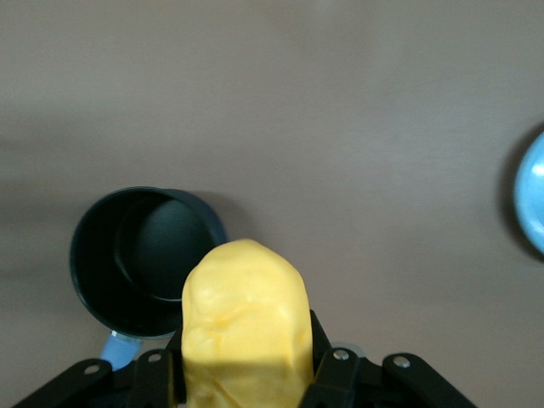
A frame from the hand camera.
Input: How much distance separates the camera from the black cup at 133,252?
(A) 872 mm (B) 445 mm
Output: B
